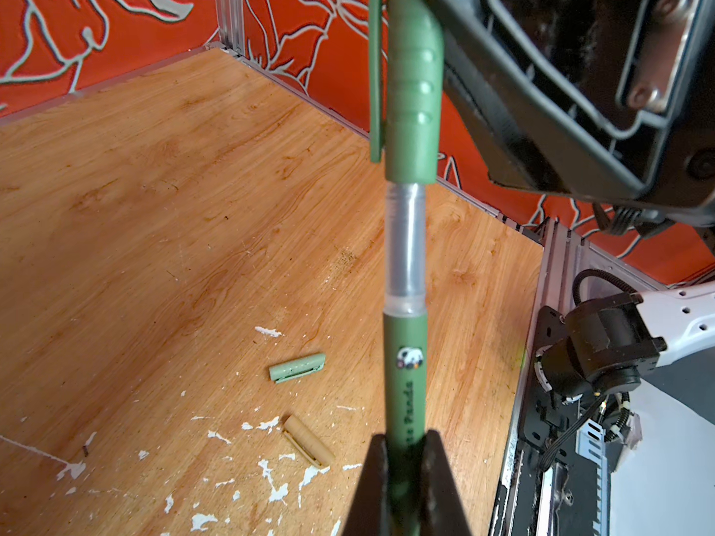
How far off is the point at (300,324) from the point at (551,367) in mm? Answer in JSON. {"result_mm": 310}
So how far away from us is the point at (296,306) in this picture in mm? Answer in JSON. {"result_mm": 408}
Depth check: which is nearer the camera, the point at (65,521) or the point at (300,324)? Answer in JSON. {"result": "point at (65,521)"}
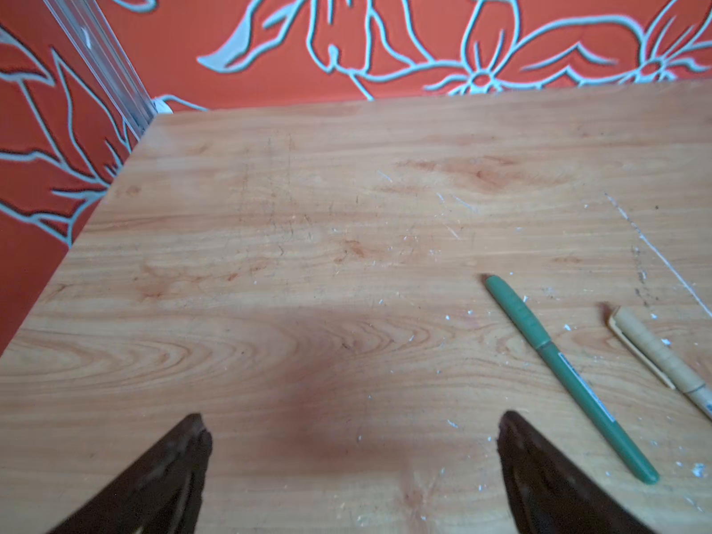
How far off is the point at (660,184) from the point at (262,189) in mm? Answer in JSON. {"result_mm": 409}
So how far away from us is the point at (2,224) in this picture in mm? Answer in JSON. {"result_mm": 283}
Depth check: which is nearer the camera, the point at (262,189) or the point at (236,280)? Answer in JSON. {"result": "point at (236,280)"}
